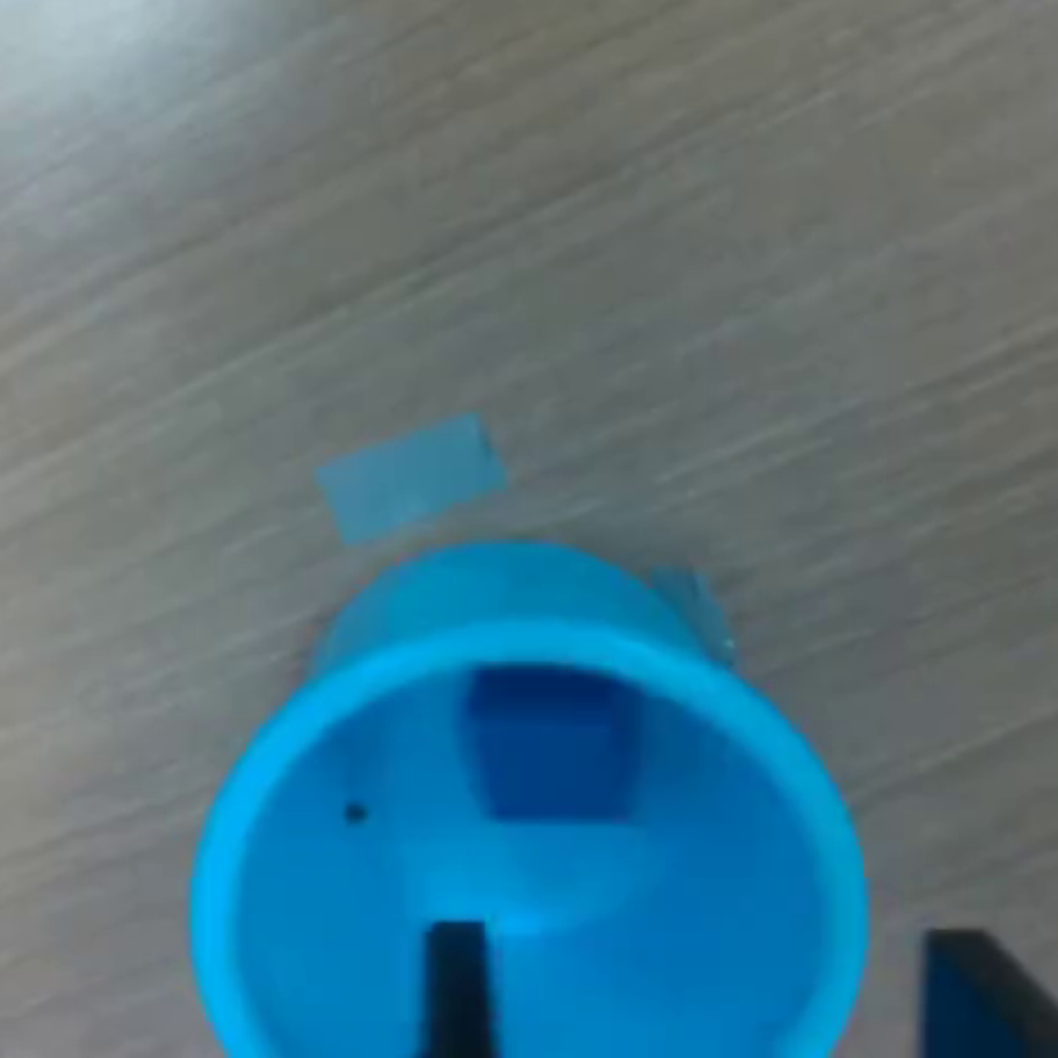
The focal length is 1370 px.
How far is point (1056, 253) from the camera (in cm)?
24.9
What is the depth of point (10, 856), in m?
0.288
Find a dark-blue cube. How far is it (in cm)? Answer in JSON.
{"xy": [549, 745], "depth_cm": 24.2}
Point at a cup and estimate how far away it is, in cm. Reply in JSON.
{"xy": [276, 880], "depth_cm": 23.0}
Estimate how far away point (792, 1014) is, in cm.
20.4
